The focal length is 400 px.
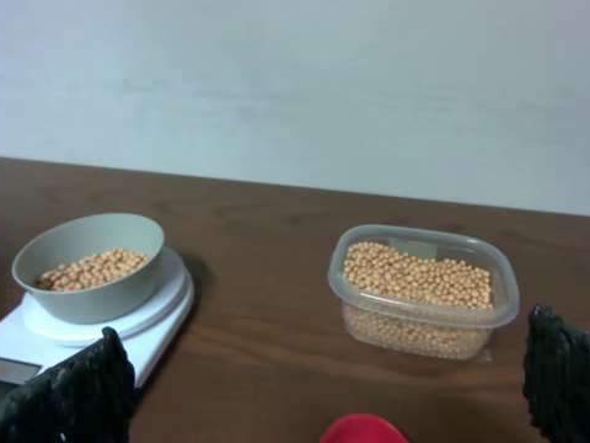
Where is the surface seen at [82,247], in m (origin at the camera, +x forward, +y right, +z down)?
(0.403, -0.208, 0.026)

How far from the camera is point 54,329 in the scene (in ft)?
1.125

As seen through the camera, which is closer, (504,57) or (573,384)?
(573,384)

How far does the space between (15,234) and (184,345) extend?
1.073 ft

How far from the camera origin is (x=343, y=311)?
362 mm

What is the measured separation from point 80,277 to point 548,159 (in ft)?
1.979

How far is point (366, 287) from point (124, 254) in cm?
24.2

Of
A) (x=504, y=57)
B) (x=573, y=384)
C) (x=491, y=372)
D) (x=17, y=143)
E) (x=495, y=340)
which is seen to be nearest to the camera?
(x=573, y=384)

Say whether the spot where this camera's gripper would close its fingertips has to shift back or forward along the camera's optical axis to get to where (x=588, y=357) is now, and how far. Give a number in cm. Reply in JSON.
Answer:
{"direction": "back", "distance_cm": 2.5}

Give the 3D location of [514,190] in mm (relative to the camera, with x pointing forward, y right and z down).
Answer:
(580, 330, -47)

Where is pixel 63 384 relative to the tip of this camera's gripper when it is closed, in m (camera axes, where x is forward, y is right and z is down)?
(-0.014, -0.050, -0.002)

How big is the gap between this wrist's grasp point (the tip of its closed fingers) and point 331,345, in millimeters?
288

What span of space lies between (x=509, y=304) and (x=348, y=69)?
379mm

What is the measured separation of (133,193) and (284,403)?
0.438 meters

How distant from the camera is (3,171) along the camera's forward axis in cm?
70.6

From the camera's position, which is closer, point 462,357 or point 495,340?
point 462,357

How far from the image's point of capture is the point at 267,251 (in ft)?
1.639

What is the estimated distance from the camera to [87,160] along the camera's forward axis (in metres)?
0.719

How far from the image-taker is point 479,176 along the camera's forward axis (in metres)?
0.582

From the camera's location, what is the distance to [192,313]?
0.408 meters

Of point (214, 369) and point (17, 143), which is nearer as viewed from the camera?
point (214, 369)

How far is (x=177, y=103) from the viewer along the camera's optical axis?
62.9cm

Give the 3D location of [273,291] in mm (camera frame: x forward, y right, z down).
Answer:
(435, -22, 75)

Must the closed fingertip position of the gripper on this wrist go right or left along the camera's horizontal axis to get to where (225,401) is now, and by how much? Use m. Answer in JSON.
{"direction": "left", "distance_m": 0.060}

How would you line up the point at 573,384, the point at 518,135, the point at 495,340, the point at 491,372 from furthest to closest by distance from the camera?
the point at 518,135
the point at 495,340
the point at 491,372
the point at 573,384

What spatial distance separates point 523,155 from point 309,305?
0.387 meters

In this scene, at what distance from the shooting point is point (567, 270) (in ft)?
1.531
